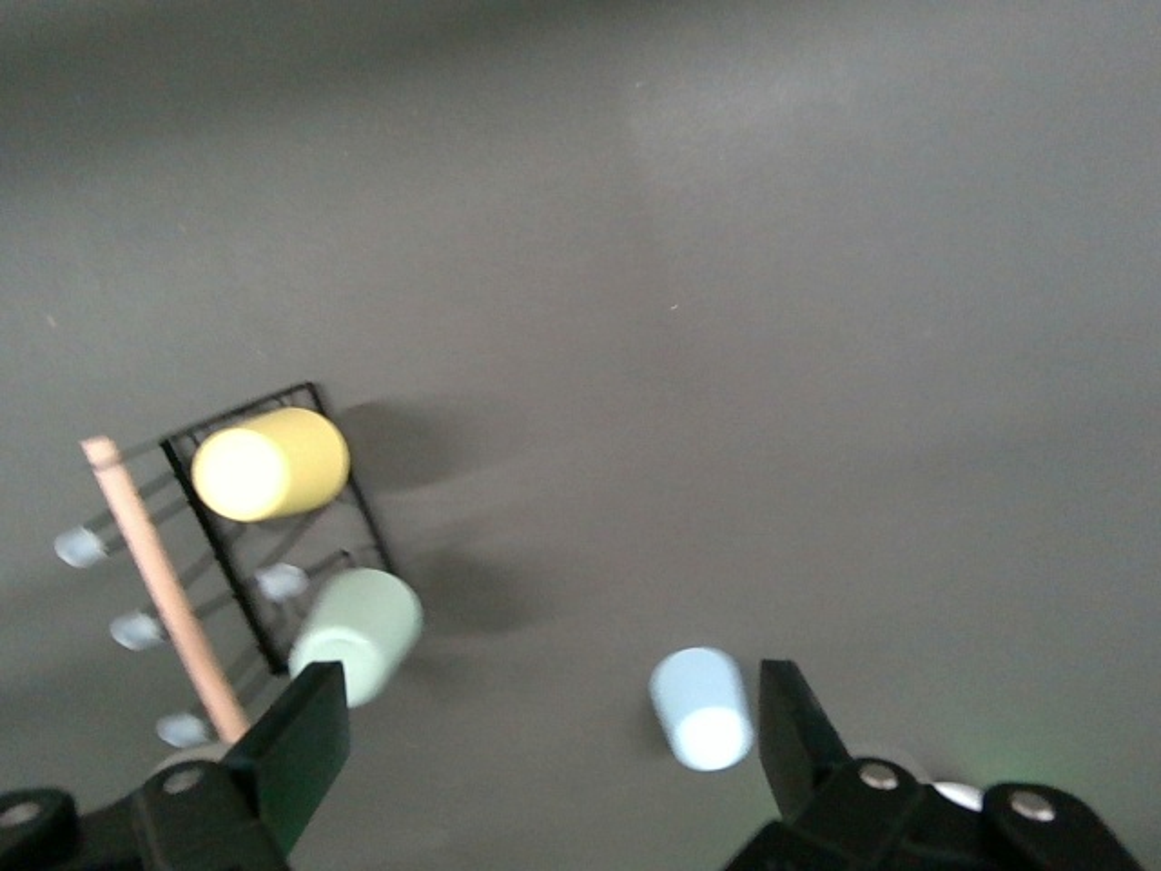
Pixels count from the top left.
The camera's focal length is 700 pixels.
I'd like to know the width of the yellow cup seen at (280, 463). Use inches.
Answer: 2.5in
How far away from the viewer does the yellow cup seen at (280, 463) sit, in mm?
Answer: 426mm
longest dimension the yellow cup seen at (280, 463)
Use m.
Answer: 0.108m
